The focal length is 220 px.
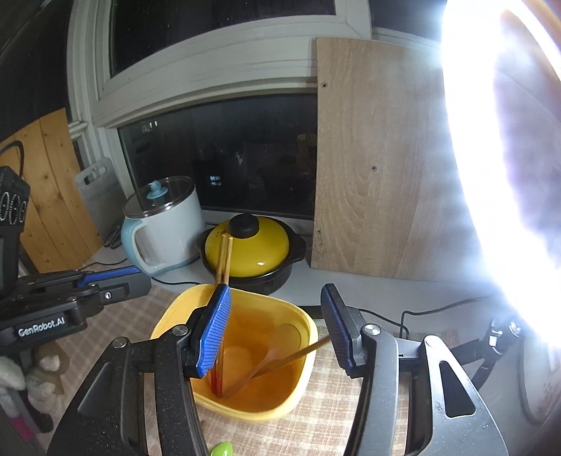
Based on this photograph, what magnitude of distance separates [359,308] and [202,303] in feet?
0.835

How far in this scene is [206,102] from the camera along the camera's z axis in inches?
15.30

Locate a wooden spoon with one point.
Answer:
[277, 361]

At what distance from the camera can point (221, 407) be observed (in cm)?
11.6

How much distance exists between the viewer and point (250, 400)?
0.694 ft

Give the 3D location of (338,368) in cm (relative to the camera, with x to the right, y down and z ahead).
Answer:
(8.5, 18.8, 25.0)

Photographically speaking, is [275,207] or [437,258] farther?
[275,207]

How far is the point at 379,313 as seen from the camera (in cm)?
31.8

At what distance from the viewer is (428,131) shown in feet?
0.766

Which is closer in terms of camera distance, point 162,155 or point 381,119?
point 381,119

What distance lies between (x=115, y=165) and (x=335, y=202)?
64.3 centimetres

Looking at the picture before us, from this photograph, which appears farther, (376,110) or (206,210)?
(206,210)

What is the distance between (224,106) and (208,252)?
0.301m

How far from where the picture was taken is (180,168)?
0.519 m

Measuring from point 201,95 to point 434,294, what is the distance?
23.52 inches

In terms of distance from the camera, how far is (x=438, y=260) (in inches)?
12.78

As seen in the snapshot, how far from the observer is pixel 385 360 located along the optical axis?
0.182ft

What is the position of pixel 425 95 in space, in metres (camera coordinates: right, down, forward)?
(0.214, -0.199, 0.207)
